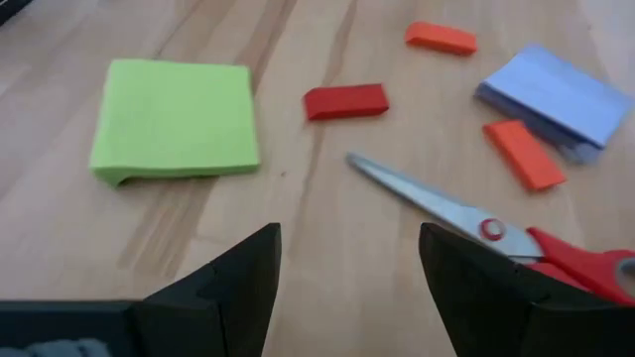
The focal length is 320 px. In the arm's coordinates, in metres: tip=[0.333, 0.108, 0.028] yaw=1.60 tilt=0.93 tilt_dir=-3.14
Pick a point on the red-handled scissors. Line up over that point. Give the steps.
Red-handled scissors: pixel (589, 271)
Going straight down, the gripper lands at: (338, 271)
Gap right in the image: about 0.111 m
Gap up in the image: about 0.000 m
Image right, in the arm's axes = (cos(yaw), sin(yaw)) = (cos(1.60), sin(1.60)) = (-0.029, 1.000)
Image up, in the arm's axes = (-sin(yaw), cos(yaw)) = (-1.000, -0.029)
Move = gap right * image right + gap up * image up = 0.111 * (-0.029, 1.000) + 0.000 * (-1.000, -0.029) = (-0.003, 0.111) m
Target = tip + move = (0.333, 0.108) + (-0.003, 0.111) = (0.330, 0.219) m
Length of the move = sqrt((-0.003)^2 + 0.111^2) = 0.111 m
Lined up already (within 0.02 m)? 0.111 >= 0.02, so no
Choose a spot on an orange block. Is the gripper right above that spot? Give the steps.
Orange block: pixel (537, 170)
Going straight down, the gripper lands at: (338, 271)
Gap right in the image: about 0.109 m
Gap up in the image: about 0.055 m
Image right, in the arm's axes = (cos(yaw), sin(yaw)) = (cos(1.60), sin(1.60)) = (-0.029, 1.000)
Image up, in the arm's axes = (-sin(yaw), cos(yaw)) = (-1.000, -0.029)
Move = gap right * image right + gap up * image up = 0.109 * (-0.029, 1.000) + 0.055 * (-1.000, -0.029) = (-0.058, 0.107) m
Target = tip + move = (0.333, 0.108) + (-0.058, 0.107) = (0.275, 0.215) m
Length of the move = sqrt((-0.058)^2 + 0.107^2) = 0.122 m
Lined up (within 0.02 m)? 0.122 >= 0.02, so no
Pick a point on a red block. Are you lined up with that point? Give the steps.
Red block: pixel (353, 100)
Going straight down, the gripper lands at: (338, 271)
Gap right in the image: about 0.011 m
Gap up in the image: about 0.100 m
Image right, in the arm's axes = (cos(yaw), sin(yaw)) = (cos(1.60), sin(1.60)) = (-0.029, 1.000)
Image up, in the arm's axes = (-sin(yaw), cos(yaw)) = (-1.000, -0.029)
Move = gap right * image right + gap up * image up = 0.011 * (-0.029, 1.000) + 0.100 * (-1.000, -0.029) = (-0.100, 0.008) m
Target = tip + move = (0.333, 0.108) + (-0.100, 0.008) = (0.233, 0.116) m
Length of the move = sqrt((-0.100)^2 + 0.008^2) = 0.100 m
Lined up (within 0.02 m)? 0.100 >= 0.02, so no
